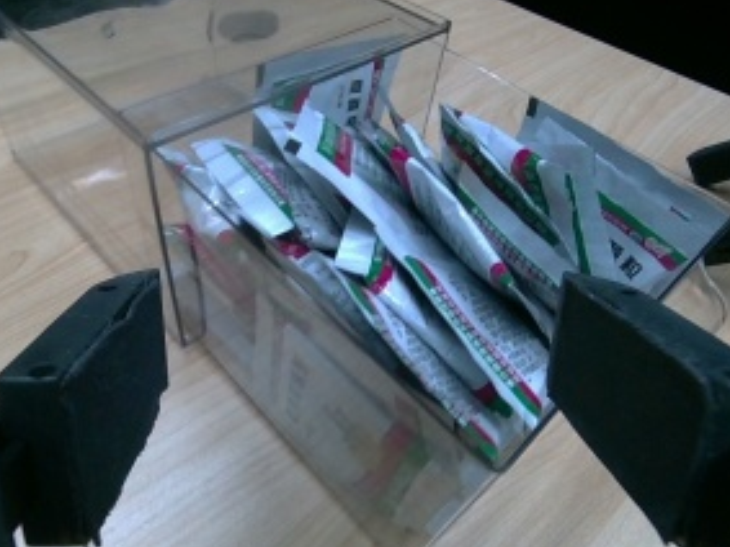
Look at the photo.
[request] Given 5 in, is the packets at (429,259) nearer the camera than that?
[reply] No.
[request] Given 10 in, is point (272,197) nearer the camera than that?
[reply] Yes.
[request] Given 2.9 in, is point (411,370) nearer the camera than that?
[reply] No.
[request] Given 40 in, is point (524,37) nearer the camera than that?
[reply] Yes.
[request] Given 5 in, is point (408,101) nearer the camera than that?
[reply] No.
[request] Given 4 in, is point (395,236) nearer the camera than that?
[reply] No.
